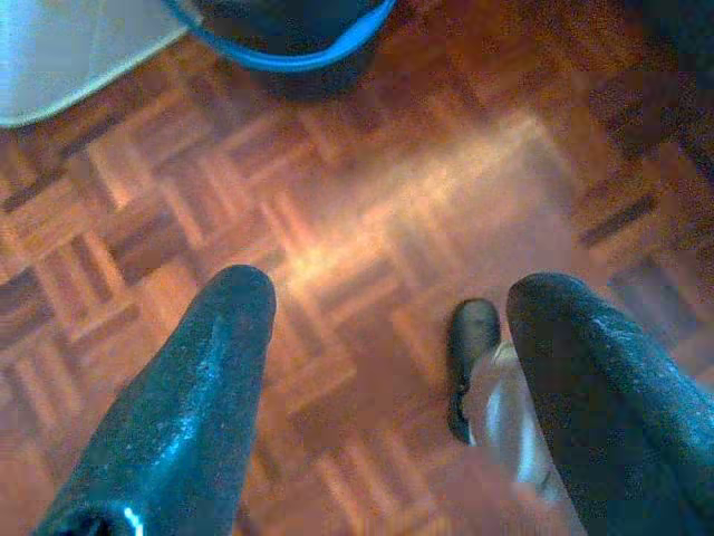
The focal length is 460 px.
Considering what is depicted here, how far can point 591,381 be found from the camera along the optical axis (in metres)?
0.069

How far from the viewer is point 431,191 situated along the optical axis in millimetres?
685

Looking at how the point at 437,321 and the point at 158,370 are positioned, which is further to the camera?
the point at 437,321

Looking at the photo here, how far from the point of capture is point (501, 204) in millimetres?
673

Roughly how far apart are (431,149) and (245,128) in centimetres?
30.1

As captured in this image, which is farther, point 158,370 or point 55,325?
point 55,325

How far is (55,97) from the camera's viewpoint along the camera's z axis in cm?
69.0

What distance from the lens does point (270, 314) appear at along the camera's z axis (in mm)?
94

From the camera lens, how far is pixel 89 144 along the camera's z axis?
0.746m

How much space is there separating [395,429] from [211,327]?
2.048ft

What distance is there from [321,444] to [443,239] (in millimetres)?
354

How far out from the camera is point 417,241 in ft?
2.225

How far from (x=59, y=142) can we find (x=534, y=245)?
0.795m

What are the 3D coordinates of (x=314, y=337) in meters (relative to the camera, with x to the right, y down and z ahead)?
(-0.068, 0.104, 0.674)

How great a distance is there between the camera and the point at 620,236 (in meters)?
0.655

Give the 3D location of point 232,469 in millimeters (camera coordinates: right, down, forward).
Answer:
(-19, 30, 68)

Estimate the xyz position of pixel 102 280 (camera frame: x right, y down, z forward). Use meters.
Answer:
(-0.411, 0.019, 0.711)

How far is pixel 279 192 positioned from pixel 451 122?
0.957 ft

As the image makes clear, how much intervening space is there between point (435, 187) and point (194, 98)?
42.6 centimetres

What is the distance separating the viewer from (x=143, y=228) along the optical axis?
0.717m

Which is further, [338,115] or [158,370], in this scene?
[338,115]
